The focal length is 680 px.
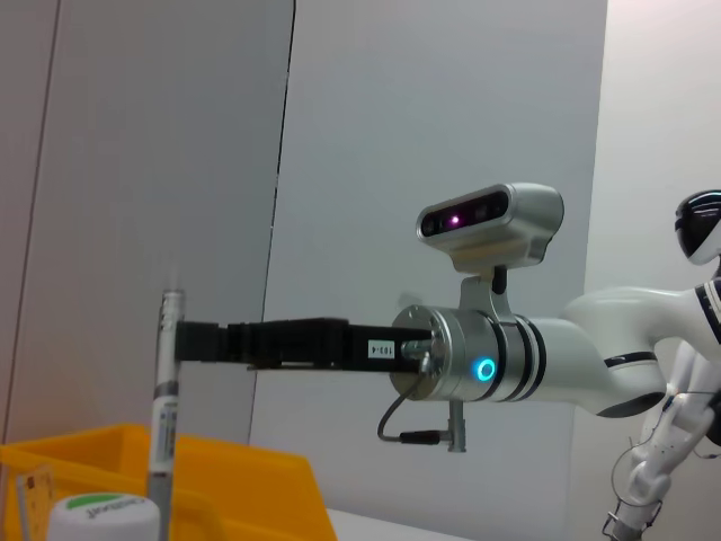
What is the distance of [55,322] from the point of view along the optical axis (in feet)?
1.87

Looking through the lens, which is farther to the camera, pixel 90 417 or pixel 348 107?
pixel 348 107

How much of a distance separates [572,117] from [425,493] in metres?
0.49

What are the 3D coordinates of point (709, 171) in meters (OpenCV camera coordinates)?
(1.219, -0.349, 2.375)

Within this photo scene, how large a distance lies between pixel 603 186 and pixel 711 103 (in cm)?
44.0

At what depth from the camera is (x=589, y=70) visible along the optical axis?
82.6 cm

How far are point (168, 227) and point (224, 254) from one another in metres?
0.12

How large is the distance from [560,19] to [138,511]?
0.80 metres

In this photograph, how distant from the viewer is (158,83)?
67.1 cm

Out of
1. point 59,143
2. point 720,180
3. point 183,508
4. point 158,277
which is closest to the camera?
point 183,508

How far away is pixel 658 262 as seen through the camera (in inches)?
95.43

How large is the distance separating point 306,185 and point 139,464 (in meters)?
0.43

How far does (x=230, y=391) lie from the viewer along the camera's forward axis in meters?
0.86

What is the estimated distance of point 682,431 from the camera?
1747mm

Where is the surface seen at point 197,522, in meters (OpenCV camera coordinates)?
(-0.098, 0.157, 0.436)

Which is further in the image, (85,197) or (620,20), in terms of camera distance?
(620,20)

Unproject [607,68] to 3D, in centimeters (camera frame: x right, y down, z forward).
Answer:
(90.6, -73.2, 246.6)

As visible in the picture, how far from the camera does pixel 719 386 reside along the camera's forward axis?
69.21 inches

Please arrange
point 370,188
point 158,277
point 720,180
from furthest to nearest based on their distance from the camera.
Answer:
point 720,180
point 370,188
point 158,277

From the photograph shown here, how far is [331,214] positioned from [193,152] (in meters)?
0.22

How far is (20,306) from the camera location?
53.4 cm

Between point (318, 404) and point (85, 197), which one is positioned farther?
point (318, 404)

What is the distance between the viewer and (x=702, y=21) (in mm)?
2391
